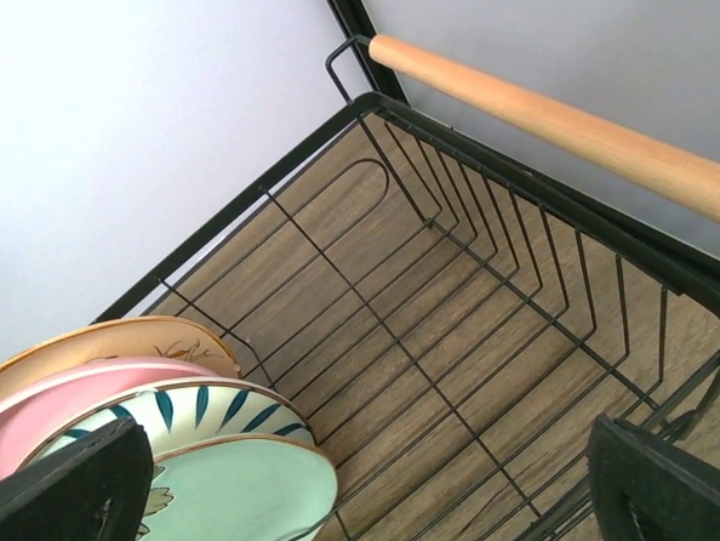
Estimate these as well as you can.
### Determine the distance from pixel (684,244) to pixel (543,461). [cm] Use a full sentence.
The direct distance between pixel (684,244) and pixel (543,461) works out to 20.6 centimetres.

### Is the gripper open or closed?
It's open.

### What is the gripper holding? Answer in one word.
Nothing.

### Guess how far the wooden handle at pixel (556,126) is from the lens. [cm] Use a full sentence.
The z-distance from the camera to the wooden handle at pixel (556,126) is 21.7 centimetres.

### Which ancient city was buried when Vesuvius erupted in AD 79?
The Roman city of Pompeii was buried by the eruption, along with nearby towns such as Herculaneum.

### what's the real distance pixel (516,410) to the wooden handle at pixel (556,126)
[cm] Use a full sentence.
The vector from pixel (516,410) to the wooden handle at pixel (556,126) has a length of 21.6 centimetres.

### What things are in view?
A black wire basket with a wooden handle, several colourful dishes, a wood-look surface and two dark gripper fingers are in view.

